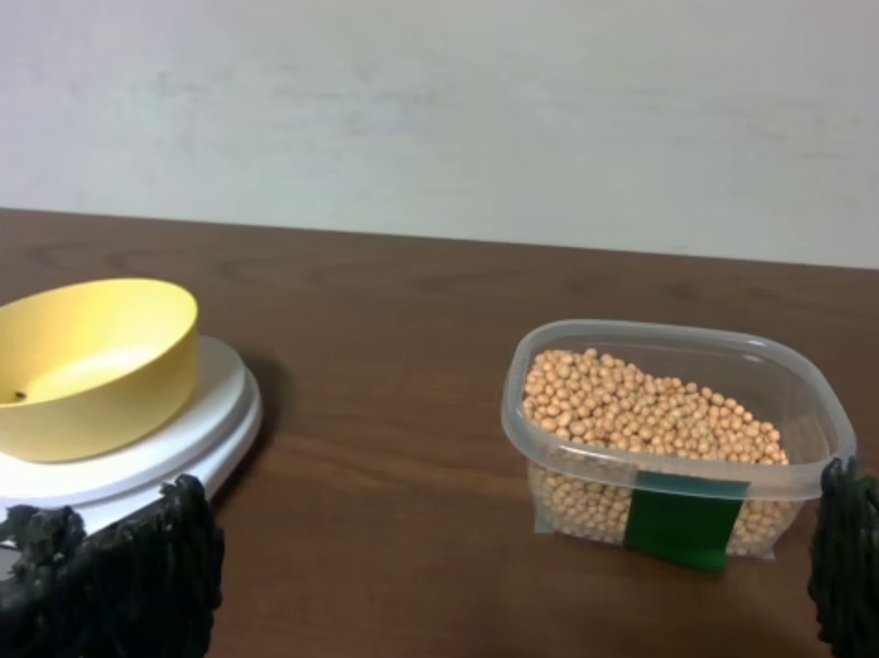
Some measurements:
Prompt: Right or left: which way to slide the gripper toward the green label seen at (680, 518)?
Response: Right

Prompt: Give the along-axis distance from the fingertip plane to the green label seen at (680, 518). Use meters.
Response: Approx. 0.132 meters

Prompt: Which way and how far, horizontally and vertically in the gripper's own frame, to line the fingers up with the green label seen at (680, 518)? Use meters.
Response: 0.076 meters to the right, 0.115 meters down

